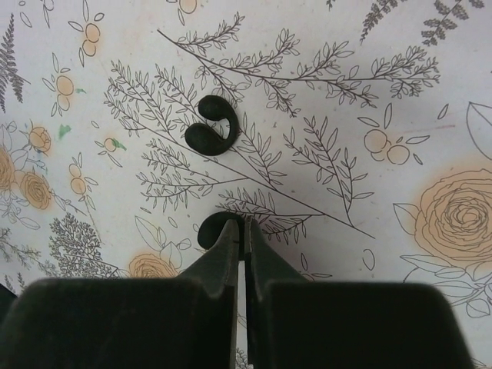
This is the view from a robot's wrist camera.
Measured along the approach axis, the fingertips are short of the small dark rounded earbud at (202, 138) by 23mm.
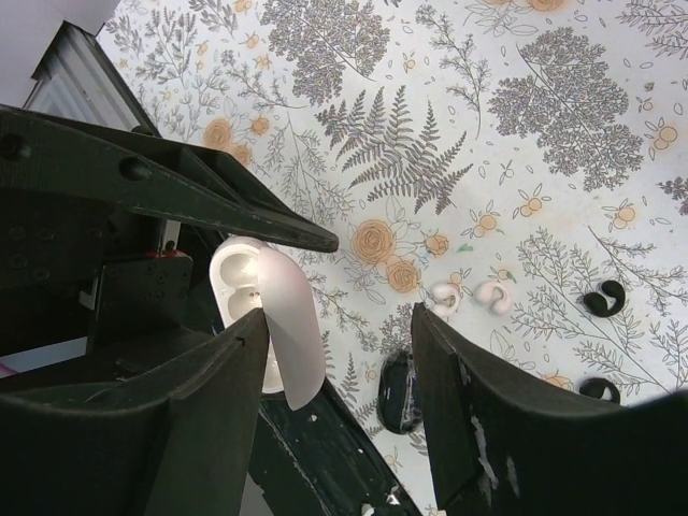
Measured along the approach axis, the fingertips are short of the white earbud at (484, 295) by 111mm.
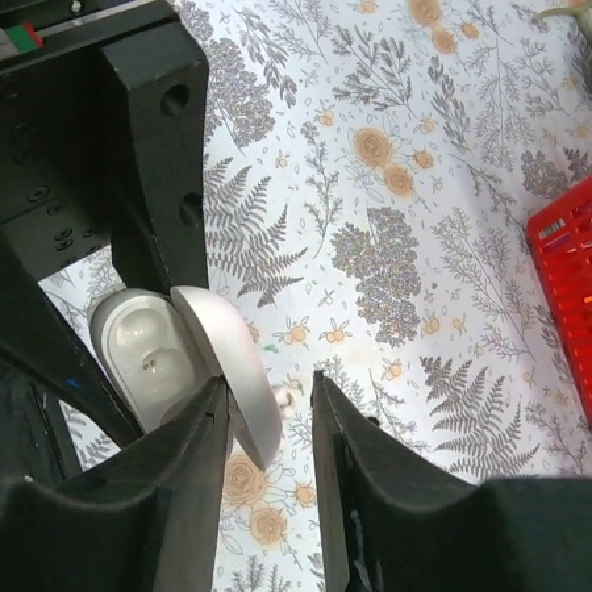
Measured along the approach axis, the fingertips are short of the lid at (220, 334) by 7mm.
